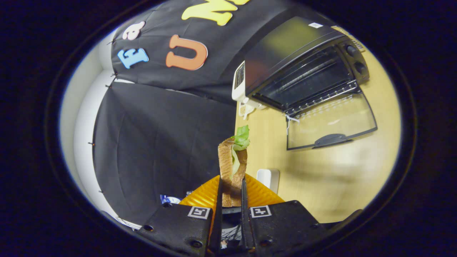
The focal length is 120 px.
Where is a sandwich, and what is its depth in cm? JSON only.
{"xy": [235, 162], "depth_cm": 12.6}
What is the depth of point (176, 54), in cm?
50.6
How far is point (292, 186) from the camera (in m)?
0.29
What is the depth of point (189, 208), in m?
0.06
